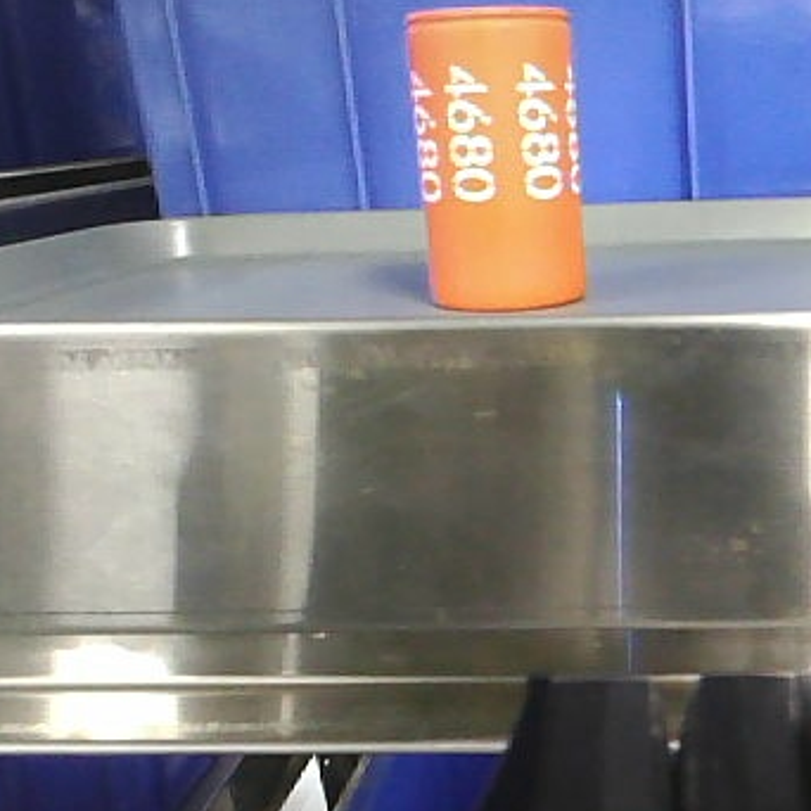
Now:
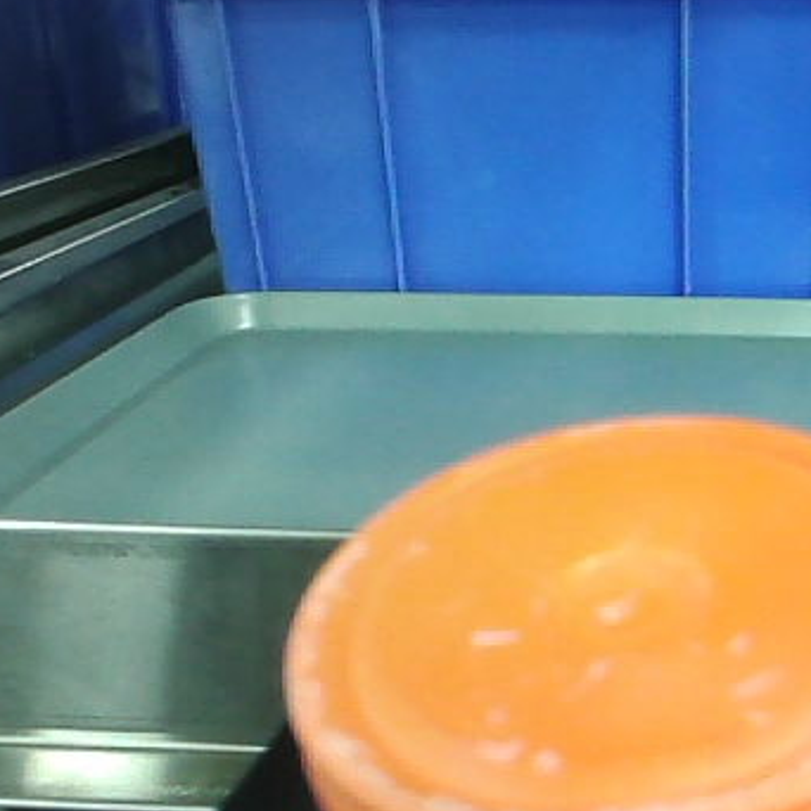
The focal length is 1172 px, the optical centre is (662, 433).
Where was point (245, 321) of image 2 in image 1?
[181, 248]
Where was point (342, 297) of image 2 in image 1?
[296, 219]
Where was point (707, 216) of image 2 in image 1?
[716, 110]
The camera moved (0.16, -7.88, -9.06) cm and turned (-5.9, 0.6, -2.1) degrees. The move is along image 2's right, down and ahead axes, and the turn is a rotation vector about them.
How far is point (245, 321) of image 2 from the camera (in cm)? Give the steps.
In image 1: (181, 248)
Lens distortion: small
With the camera's turn undone = (181, 248) rotated by (5.9, -0.6, 2.1) degrees = (165, 102)
Shift in y = 102 - 321 = -219 px
Pixels from centre = 102 - 433 = -331 px
Depth = (focal length × move down - pixels from centre × move ahead) / shift = (1172 × (-7.88) - (-331) × (-9.06)) / (-219) = (-9235.36 - 2998.86) / (-219) = -12234.22 / (-219) = 55.9 cm
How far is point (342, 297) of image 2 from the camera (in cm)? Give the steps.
In image 1: (296, 219)
Lens distortion: small
With the camera's turn undone = (296, 219) rotated by (5.9, -0.6, 2.1) degrees = (284, 76)
Shift in y = 76 - 297 = -221 px
Pixels from centre = 76 - 433 = -357 px
Depth = (focal length × move down - pixels from centre × move ahead) / shift = (1172 × (-7.88) - (-357) × (-9.06)) / (-221) = (-9235.36 - 3234.42) / (-221) = -12469.78 / (-221) = 56.4 cm
